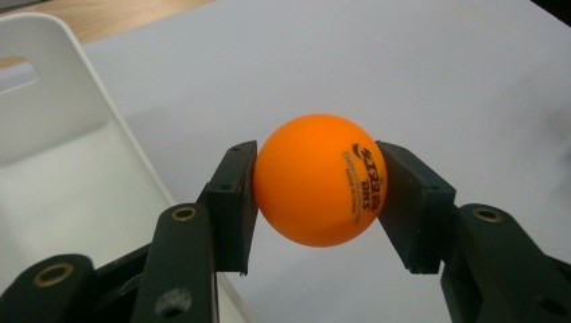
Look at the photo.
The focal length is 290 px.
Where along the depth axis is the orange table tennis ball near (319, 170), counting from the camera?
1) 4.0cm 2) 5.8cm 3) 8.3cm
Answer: 3
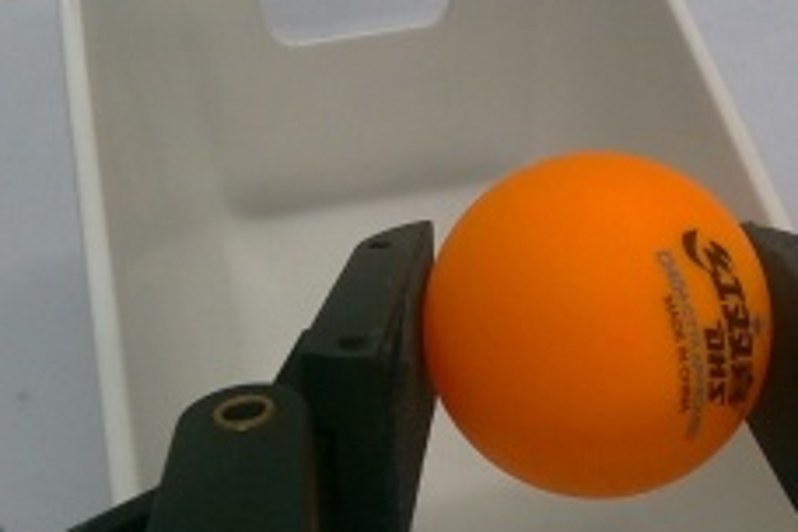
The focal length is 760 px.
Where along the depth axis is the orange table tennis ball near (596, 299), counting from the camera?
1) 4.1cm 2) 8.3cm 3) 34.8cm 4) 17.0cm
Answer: 2
